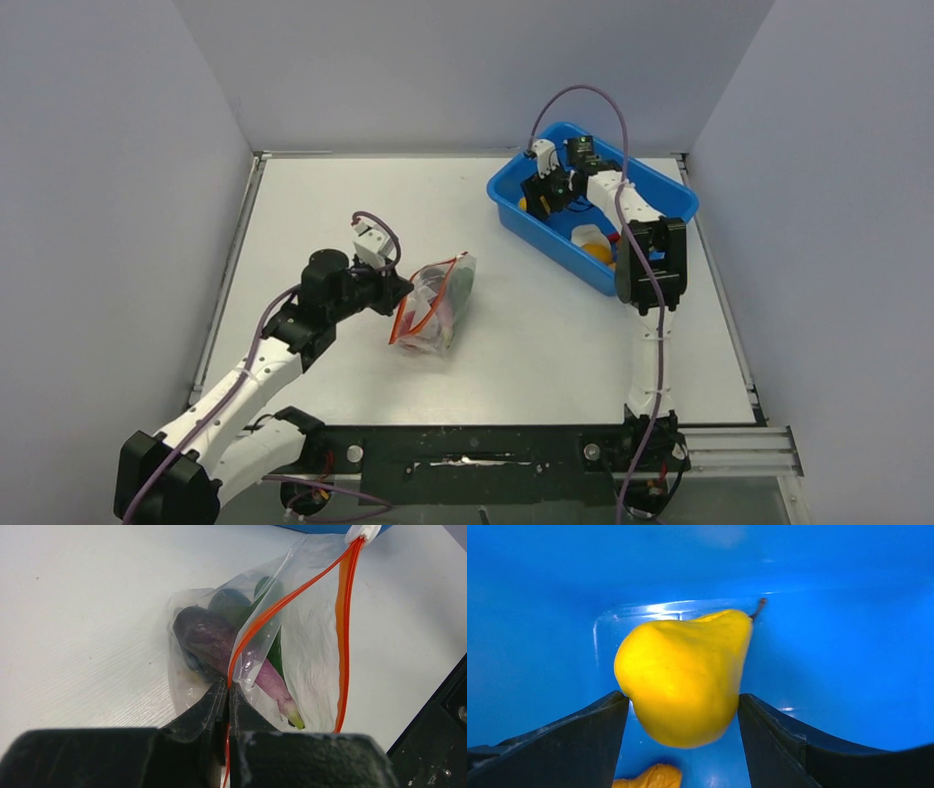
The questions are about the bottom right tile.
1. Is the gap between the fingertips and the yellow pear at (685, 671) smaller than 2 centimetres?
no
